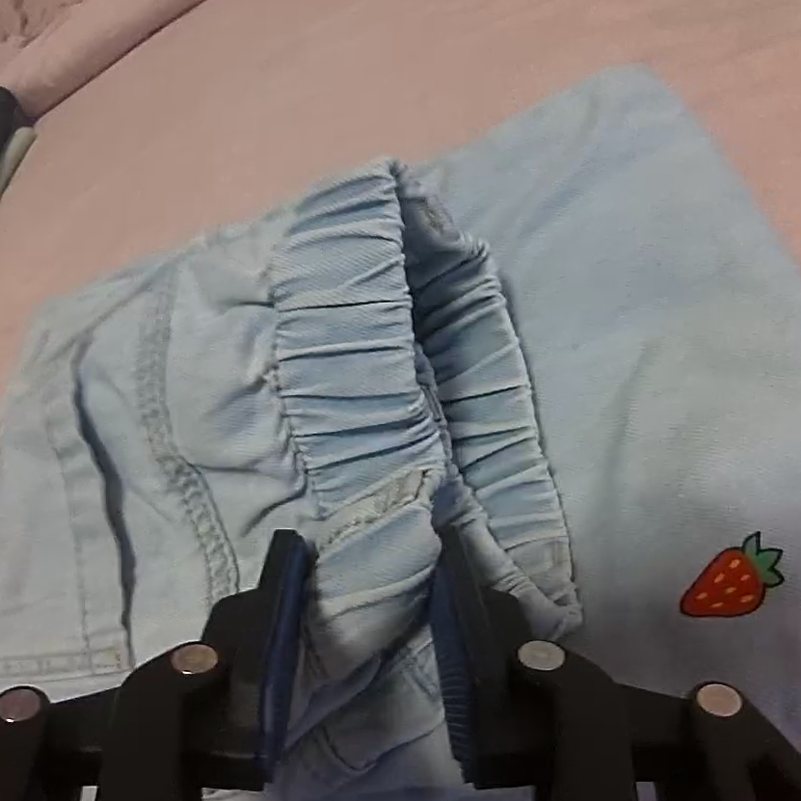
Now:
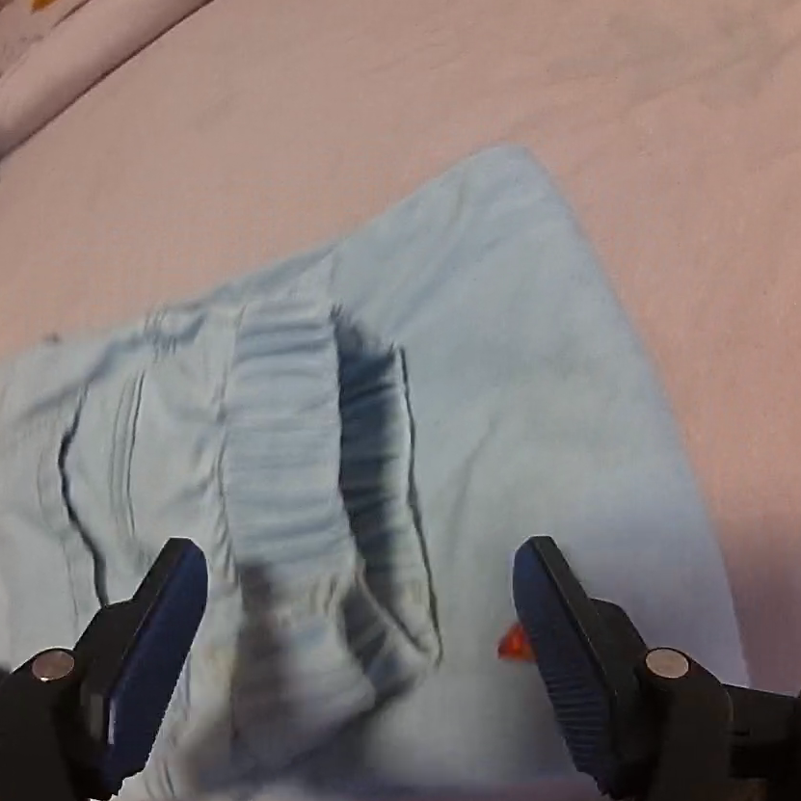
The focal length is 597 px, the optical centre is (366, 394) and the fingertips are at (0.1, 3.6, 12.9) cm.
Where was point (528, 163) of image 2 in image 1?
[659, 82]
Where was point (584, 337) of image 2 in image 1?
[739, 260]
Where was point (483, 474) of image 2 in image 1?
[645, 406]
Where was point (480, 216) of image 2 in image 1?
[617, 126]
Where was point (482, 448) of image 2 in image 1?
[641, 375]
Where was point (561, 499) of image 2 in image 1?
[744, 432]
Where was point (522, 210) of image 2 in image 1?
[662, 124]
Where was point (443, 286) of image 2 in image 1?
[580, 195]
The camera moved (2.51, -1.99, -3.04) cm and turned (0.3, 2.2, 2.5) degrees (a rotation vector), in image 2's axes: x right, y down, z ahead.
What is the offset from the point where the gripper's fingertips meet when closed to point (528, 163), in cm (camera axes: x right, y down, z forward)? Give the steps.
Same point in image 1: (659, 82)
Lens distortion: too large to triangulate
Estimated depth ≈ 18.2 cm
Right of the camera ≈ 5.4 cm
Down from the camera ≈ -7.7 cm
From the fingertips = (right, down, depth) − fingertips = (5.4, -7.7, 18.2) − (0.1, 3.6, 12.9) = (5.3, -11.3, 5.3) cm
Is that point where the fingertips would close? no
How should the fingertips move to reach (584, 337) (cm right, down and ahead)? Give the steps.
Same point in image 1: (739, 260)
Lens distortion: too large to triangulate
Estimated depth ≈ 15.4 cm
Right of the camera ≈ 5.9 cm
Down from the camera ≈ -1.5 cm
From the fingertips = (right, down, depth) − fingertips = (5.9, -1.5, 15.4) − (0.1, 3.6, 12.9) = (5.8, -5.1, 2.5) cm
Is that point where the fingertips would close? no
